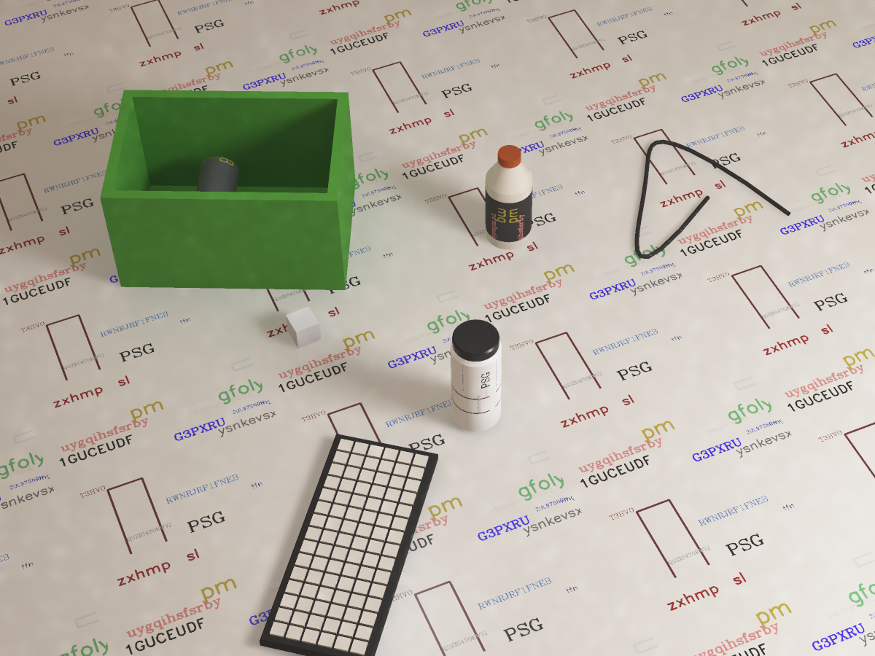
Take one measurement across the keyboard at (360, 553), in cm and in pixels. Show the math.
Actual size: about 13.1 cm
Endpoints: (299, 533), (402, 567)
Size in the image = sqrt((402 - 299)^2 + (567 - 533)^2) = 108 px
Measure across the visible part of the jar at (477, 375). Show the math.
Actual size: about 5.9 cm
Endpoints: (451, 375), (500, 375)
Size in the image = 500 - 451 = 49 px
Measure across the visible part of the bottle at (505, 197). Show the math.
Actual size: about 6.0 cm
Endpoints: (485, 197), (531, 197)
Size in the image = 531 - 485 = 46 px
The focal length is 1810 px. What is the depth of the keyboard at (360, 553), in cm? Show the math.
Depth = focal length * actual size / size in the image = 1810 * 13.1 / 108 = 219.5 cm
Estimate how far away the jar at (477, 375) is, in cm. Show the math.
Depth = focal length * actual size / size in the image = 1810 * 5.9 / 49 = 217.9 cm
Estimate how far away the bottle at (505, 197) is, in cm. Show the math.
Depth = focal length * actual size / size in the image = 1810 * 6.0 / 46 = 236.1 cm
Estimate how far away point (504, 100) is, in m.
2.635
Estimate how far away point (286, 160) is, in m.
2.488
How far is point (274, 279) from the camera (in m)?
2.395
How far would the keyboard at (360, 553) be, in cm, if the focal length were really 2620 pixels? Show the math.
Depth = focal length * actual size / size in the image = 2620 * 13.1 / 108 = 317.8 cm
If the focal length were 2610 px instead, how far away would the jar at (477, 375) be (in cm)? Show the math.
Depth = focal length * actual size / size in the image = 2610 * 5.9 / 49 = 314.3 cm
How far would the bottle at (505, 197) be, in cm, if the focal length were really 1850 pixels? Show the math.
Depth = focal length * actual size / size in the image = 1850 * 6.0 / 46 = 241.3 cm
